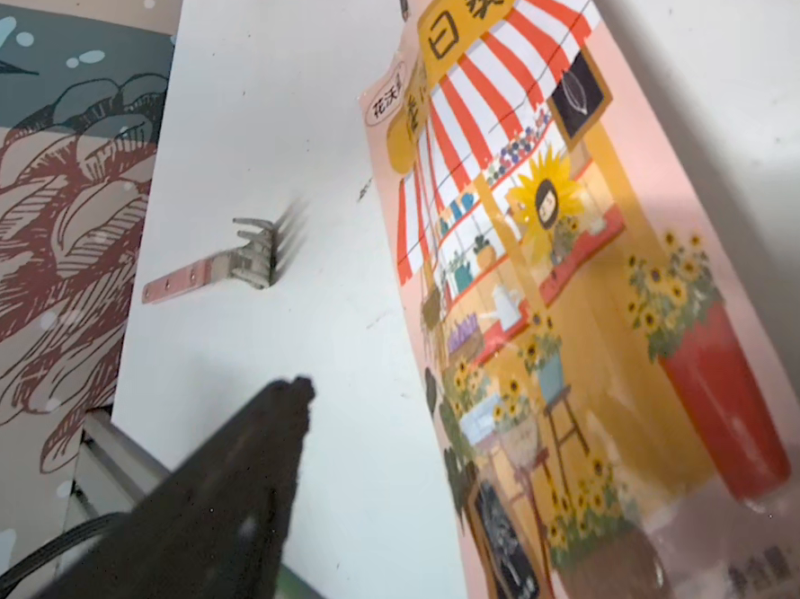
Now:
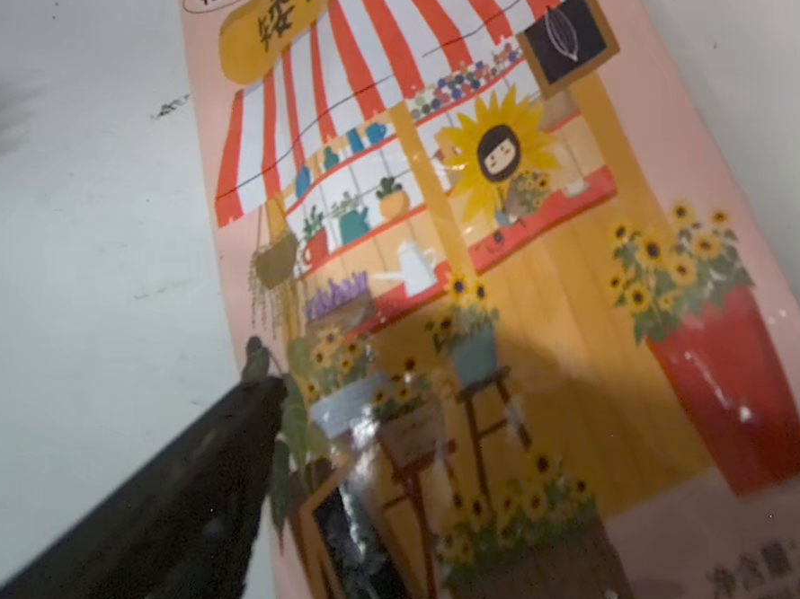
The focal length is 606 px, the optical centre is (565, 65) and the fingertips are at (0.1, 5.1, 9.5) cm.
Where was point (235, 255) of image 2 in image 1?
[411, 306]
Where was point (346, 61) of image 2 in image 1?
[442, 147]
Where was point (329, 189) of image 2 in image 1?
[446, 250]
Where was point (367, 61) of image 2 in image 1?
[454, 145]
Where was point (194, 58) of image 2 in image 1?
[375, 160]
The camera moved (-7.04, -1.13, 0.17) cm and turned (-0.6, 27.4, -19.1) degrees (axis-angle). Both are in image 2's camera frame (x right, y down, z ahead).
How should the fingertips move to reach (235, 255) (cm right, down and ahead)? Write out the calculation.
In image 1: (411, 306)
Lens distortion: small
With the camera's turn undone = (411, 306) rotated by (0.6, -27.4, 19.1) degrees = (-75, 235)
Shift in x = -75 - 235 = -310 px
Pixels from centre = -75 - 565 = -640 px
Depth = (focal length * move right - pixels from centre * move ahead) / shift = (606 * (-7.04) - (-640) * 0.17) / (-310) = (-4266.24 - (-108.8)) / (-310) = -4157.44 / (-310) = 13.4 cm
Right of the camera ~ -7.3 cm
Down from the camera ~ 3.9 cm
From the fingertips = (right, down, depth) - fingertips = (-7.3, 3.9, 13.4) - (0.1, 5.1, 9.5) = (-7.4, -1.2, 3.9) cm
Is that point where the fingertips would close? no
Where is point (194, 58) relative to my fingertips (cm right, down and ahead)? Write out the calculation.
In image 1: (375, 160)
Lens distortion: small
With the camera's turn undone = (375, 160) rotated by (0.6, -27.4, 19.1) degrees = (-62, 35)
Shift in x = -62 - 194 = -256 px
Pixels from centre = -62 - 565 = -627 px
Depth = (focal length * move right - pixels from centre * move ahead) / shift = (606 * (-7.04) - (-627) * 0.17) / (-256) = (-4266.24 - (-106.59)) / (-256) = -4159.65 / (-256) = 16.2 cm
Right of the camera = (x - centre x) * depth / focal length = (194 - 565) * 16.2 / 606 = -9.9 cm
Down from the camera = (y - centre y) * depth / focal length = (58 - 65) * 16.2 / 606 = -0.2 cm
From the fingertips = (right, down, depth) - fingertips = (-9.9, -0.2, 16.2) - (0.1, 5.1, 9.5) = (-10.0, -5.3, 6.7) cm
Is that point where the fingertips would close? no
